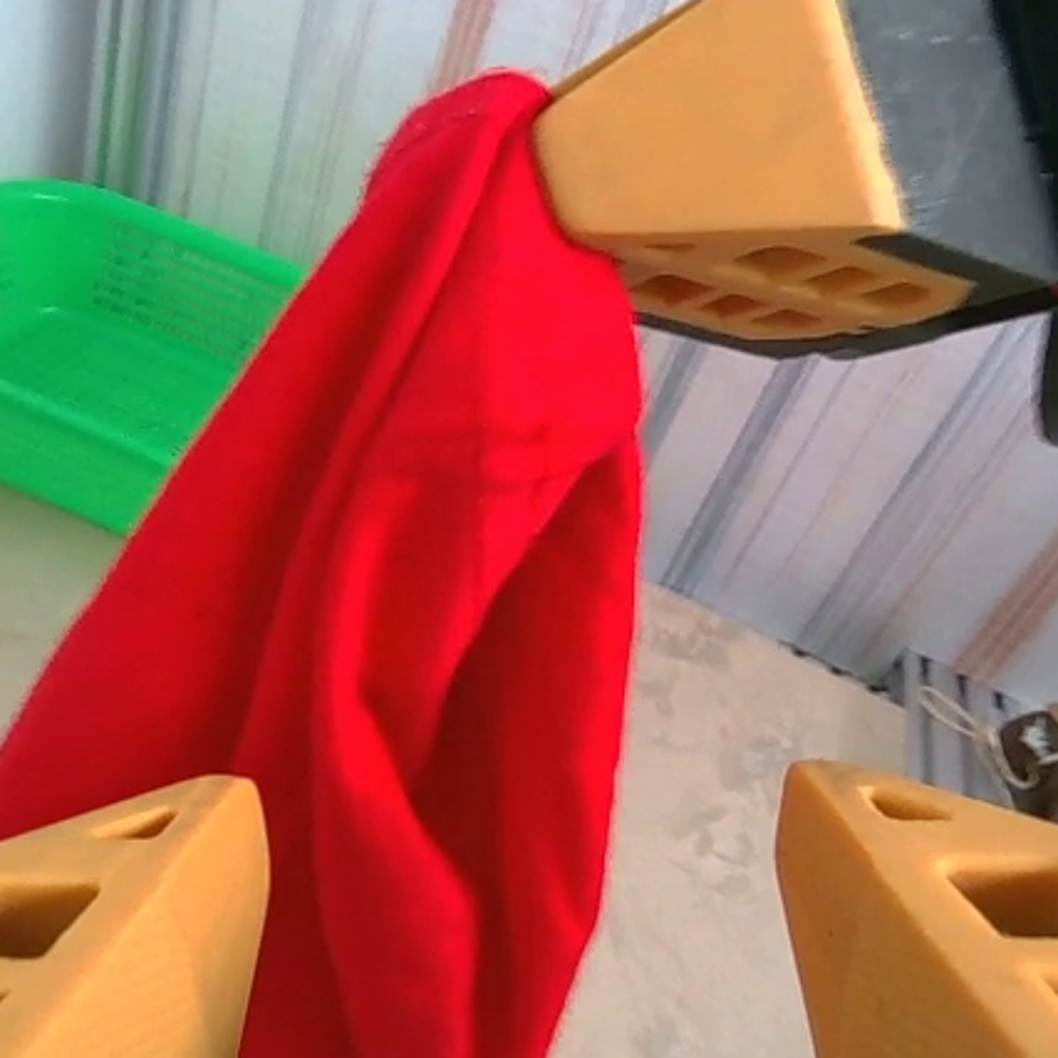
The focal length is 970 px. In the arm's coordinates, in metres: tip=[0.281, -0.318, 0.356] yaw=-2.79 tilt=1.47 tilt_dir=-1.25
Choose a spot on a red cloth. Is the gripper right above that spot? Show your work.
Red cloth: at (370, 605)
Spot straight below the gripper: (394, 1055)
Gap right in the image ≈ -0.017 m
Gap up in the image ≈ 0.026 m
Image right, in the arm's axes = (cos(yaw), sin(yaw)) = (cos(-2.79), sin(-2.79)) = (-0.939, -0.344)
Image up, in the arm's axes = (-sin(yaw), cos(yaw)) = (0.344, -0.939)
Move = gap right · image right + gap up · image up = -0.017 · (-0.939, -0.344) + 0.026 · (0.344, -0.939) = (0.025, -0.019) m
Target = tip + move = (0.281, -0.318) + (0.025, -0.019) = (0.306, -0.337) m
Length of the move = √(0.025² + (-0.019)²) = 0.031 m
Lined up (within 0.02 m)? 0.031 ≥ 0.02, so no
